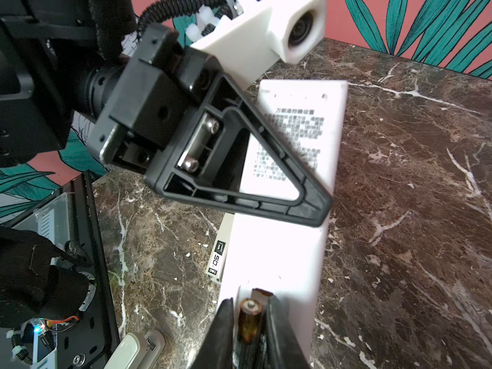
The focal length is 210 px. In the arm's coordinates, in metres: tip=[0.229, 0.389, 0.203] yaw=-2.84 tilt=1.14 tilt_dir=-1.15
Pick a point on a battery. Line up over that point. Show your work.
Battery: at (250, 326)
Spot straight below the gripper: (245, 309)
Offset right in the image ≈ 0.006 m
Offset up in the image ≈ -0.008 m
Image right, in the arm's axes = (cos(yaw), sin(yaw)) = (cos(-2.84), sin(-2.84)) = (-0.955, -0.297)
Image up, in the arm's axes = (-sin(yaw), cos(yaw)) = (0.297, -0.955)
Move = offset right × image right + offset up × image up = 0.006 × (-0.955, -0.297) + (-0.008) × (0.297, -0.955) = (-0.008, 0.006) m
Goal = tip + move = (0.229, 0.389) + (-0.008, 0.006) = (0.221, 0.395) m
Length of the move = √((-0.008)² + 0.006²) = 0.010 m
Lined up before moving (within 0.02 m)? 0.010 < 0.02, so yes
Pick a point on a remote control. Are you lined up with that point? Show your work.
Remote control: at (274, 249)
Spot straight below the gripper: (245, 309)
Offset right in the image ≈ 0.017 m
Offset up in the image ≈ 0.023 m
Image right, in the arm's axes = (cos(yaw), sin(yaw)) = (cos(-2.84), sin(-2.84)) = (-0.955, -0.297)
Image up, in the arm's axes = (-sin(yaw), cos(yaw)) = (0.297, -0.955)
Move = offset right × image right + offset up × image up = 0.017 × (-0.955, -0.297) + 0.023 × (0.297, -0.955) = (-0.009, -0.027) m
Goal = tip + move = (0.229, 0.389) + (-0.009, -0.027) = (0.220, 0.362) m
Length of the move = √((-0.009)² + (-0.027)²) = 0.028 m
Lined up (within 0.02 m)? 0.028 ≥ 0.02, so no
